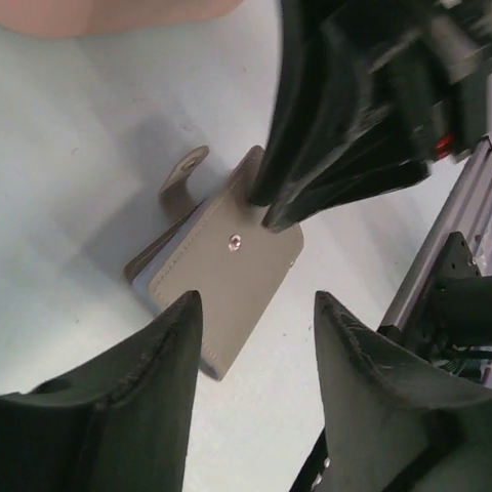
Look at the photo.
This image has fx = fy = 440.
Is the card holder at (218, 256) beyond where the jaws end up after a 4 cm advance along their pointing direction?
yep
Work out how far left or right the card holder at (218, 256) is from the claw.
19 mm to the left
